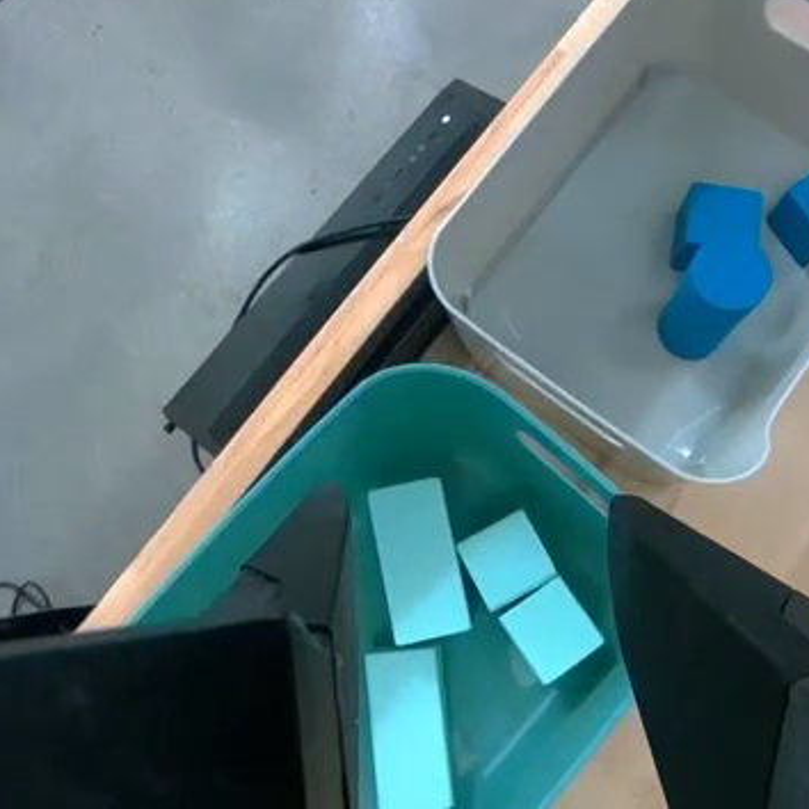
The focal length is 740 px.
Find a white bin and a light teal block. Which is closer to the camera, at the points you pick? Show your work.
White bin: pixel (693, 99), depth ~ 35.1 cm
Light teal block: pixel (414, 554), depth ~ 28.4 cm
Depths: 28.4 < 35.1
Closer to the camera: light teal block
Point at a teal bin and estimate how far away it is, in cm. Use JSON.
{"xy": [426, 423], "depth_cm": 29.2}
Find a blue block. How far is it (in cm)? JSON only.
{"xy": [801, 218], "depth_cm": 31.4}
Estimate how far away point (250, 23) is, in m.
1.338
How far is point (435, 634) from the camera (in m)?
0.278
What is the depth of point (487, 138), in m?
0.357
